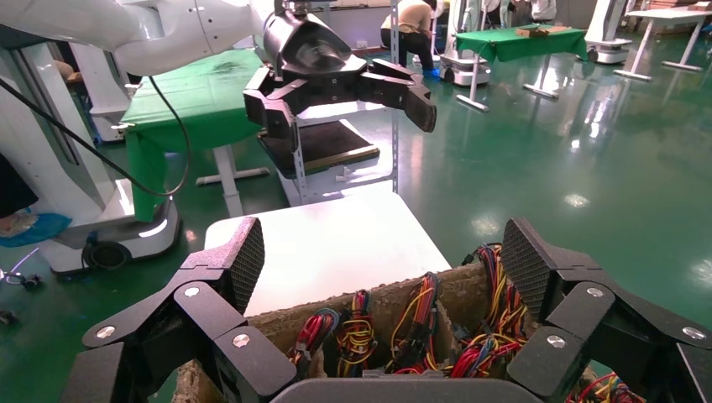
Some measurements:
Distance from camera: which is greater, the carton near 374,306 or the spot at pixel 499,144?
the spot at pixel 499,144
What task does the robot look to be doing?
Picking or sorting wire bundles
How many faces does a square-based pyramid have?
A square-based pyramid has five faces.
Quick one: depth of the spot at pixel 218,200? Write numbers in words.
two hundred thirty-one centimetres
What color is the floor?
The floor is green.
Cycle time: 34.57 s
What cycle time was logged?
The logged cycle time was 34.57 s.
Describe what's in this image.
A black gripper's fingers hang over a brown divided box of bundled colored wires, with a white table, another robot arm and green-covered tables on a glossy green floor beyond.
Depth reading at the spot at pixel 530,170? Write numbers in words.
two hundred forty centimetres
